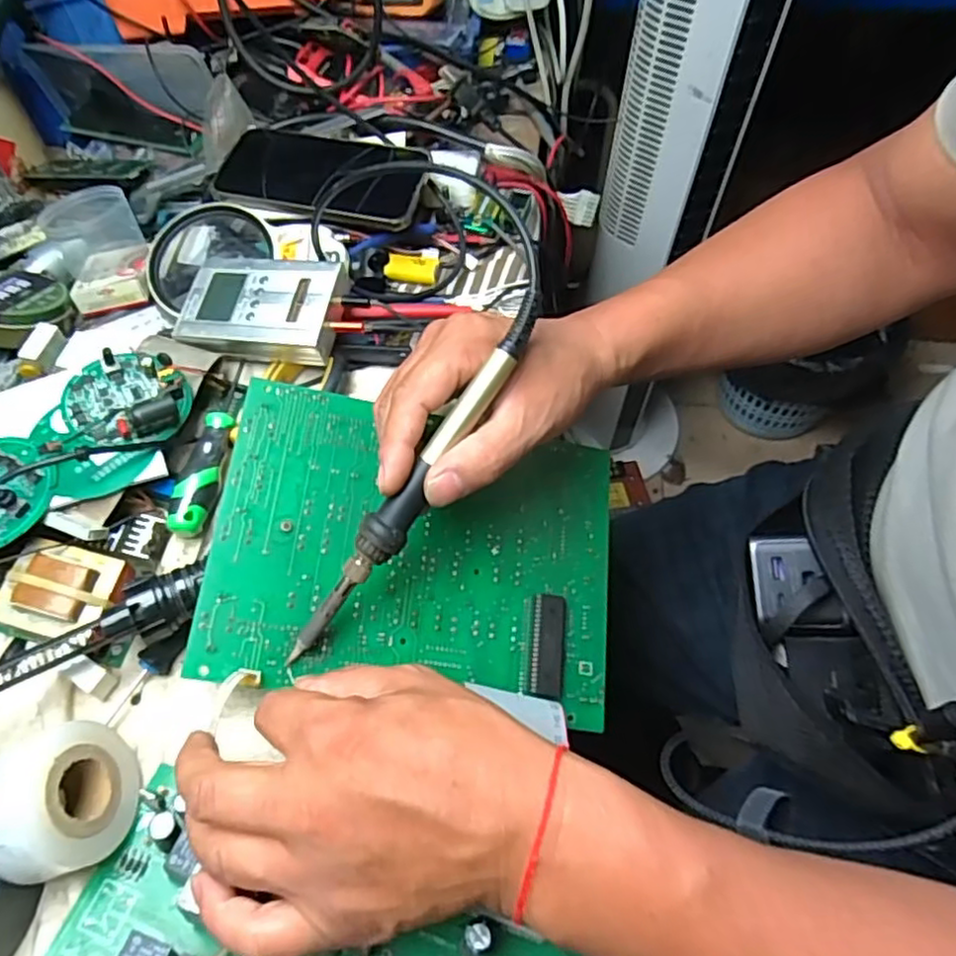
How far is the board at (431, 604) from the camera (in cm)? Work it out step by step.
Opposite edges: (211, 530), (607, 583)
Real span ≈ 21.6 cm
Span in pixels = √((607 − 211)² + (583 − 530)²) = 400 px
Focal length ≈ 670 px
Depth = focal length × real span ÷ span in pixels = 670 × 21.6 ÷ 400 = 36.2 cm
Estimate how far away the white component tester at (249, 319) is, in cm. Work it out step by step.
Opposite edges: (183, 303), (336, 316)
Real span ≈ 10.2 cm
Span in pixels = √((336 − 183)² + (316 − 303)²) = 154 px
Depth = focal length × real span ÷ span in pixels = 670 × 10.2 ÷ 154 = 44.4 cm
